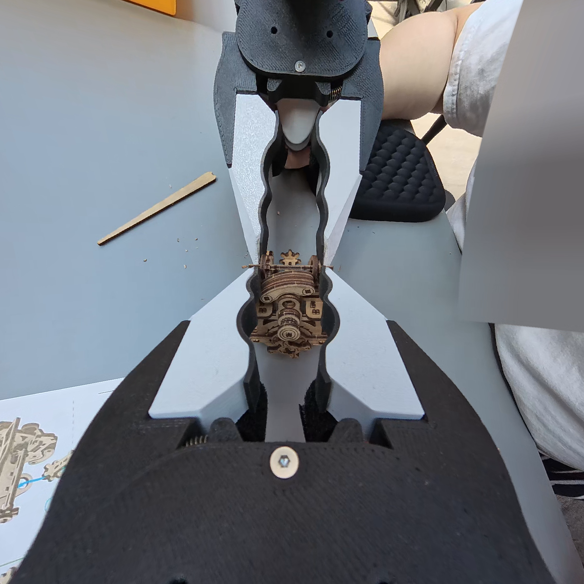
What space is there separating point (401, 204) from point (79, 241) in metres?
0.28

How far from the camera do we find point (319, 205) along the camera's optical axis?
15.5 cm

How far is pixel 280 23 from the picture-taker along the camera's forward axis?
0.13 metres

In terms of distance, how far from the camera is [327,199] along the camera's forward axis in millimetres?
146

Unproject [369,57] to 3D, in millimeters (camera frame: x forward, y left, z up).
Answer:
(139, -44, 133)

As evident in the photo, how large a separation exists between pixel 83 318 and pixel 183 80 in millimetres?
236

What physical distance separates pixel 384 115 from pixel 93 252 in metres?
0.34

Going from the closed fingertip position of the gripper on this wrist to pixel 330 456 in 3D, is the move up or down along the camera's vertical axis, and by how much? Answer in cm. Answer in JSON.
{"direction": "down", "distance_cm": 4.9}

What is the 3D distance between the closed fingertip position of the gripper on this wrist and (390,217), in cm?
17.3

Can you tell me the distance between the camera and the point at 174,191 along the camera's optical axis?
0.650 feet

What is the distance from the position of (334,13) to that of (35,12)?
25.8 cm

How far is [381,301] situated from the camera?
0.24 m

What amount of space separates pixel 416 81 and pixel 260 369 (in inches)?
13.95

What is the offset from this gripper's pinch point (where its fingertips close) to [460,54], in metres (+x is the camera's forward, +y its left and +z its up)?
(0.118, -0.187, 0.248)

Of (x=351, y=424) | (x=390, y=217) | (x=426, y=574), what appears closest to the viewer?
(x=426, y=574)

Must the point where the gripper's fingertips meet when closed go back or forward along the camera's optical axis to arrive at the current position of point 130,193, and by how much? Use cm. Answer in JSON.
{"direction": "forward", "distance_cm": 3.3}

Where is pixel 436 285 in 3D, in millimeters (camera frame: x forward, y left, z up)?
(271, -159, 8)

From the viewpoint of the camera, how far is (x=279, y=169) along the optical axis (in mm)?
196

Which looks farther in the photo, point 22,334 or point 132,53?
point 132,53

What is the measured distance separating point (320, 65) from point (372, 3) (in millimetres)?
2824

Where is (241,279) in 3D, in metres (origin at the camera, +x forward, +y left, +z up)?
(0.119, 0.024, 0.006)

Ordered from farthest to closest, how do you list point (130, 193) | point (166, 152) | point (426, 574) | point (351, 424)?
point (166, 152)
point (130, 193)
point (351, 424)
point (426, 574)

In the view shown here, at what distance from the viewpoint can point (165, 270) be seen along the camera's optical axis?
17.8cm

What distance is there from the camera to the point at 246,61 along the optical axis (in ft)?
0.45

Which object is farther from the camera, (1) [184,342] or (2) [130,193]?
(2) [130,193]

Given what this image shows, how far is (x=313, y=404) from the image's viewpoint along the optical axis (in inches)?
7.27
